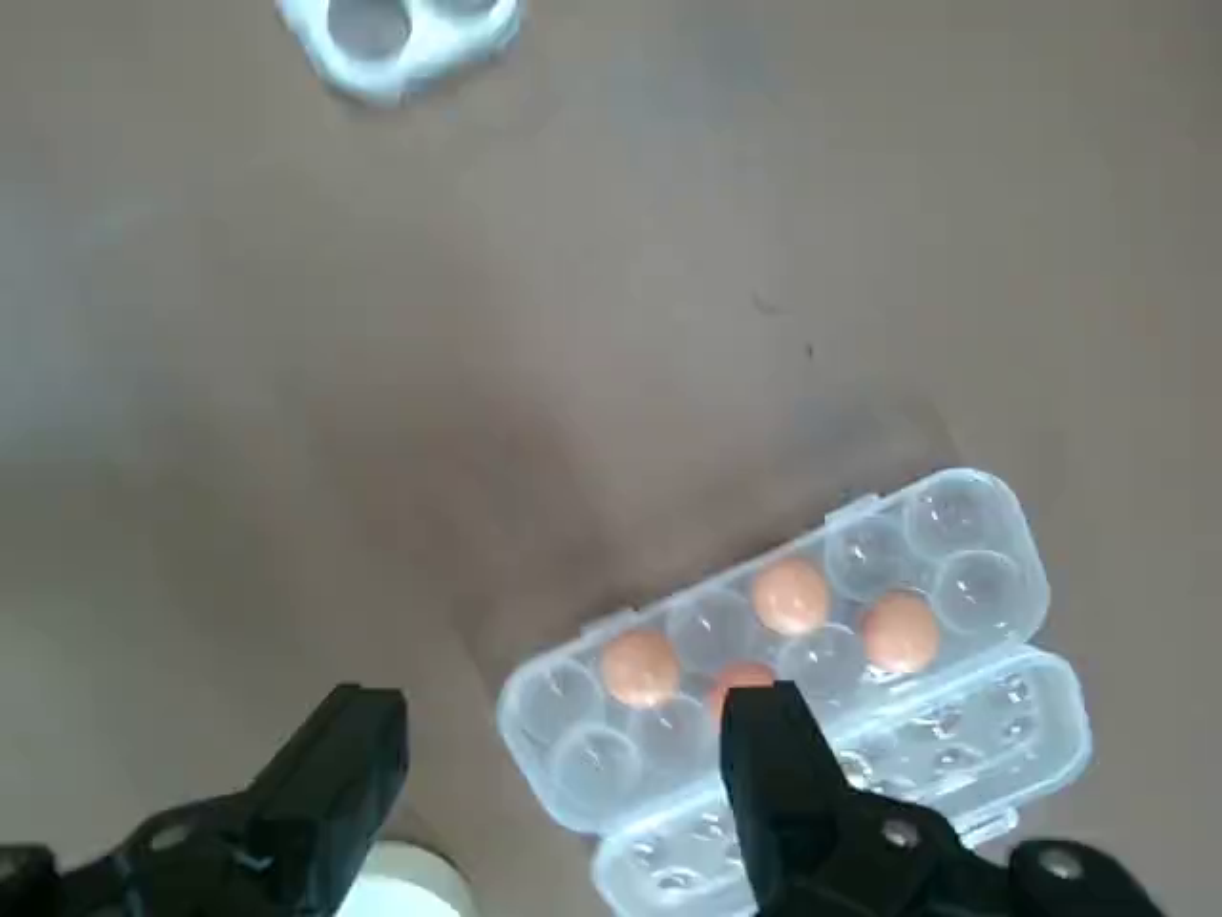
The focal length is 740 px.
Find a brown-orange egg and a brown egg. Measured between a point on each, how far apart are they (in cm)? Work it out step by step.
Brown-orange egg: at (791, 597), depth ≈ 38.2 cm
Brown egg: at (638, 660), depth ≈ 39.2 cm
Difference in the image plane ≈ 8.6 cm
Depth difference = 39.2 - 38.2 = 1.0 cm
Total distance = √(difference in the image plane² + depth difference²) = √(8.6² + 1.0²) = 8.7 cm
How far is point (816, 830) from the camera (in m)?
0.094
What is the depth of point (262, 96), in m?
0.369
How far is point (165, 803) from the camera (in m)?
0.447
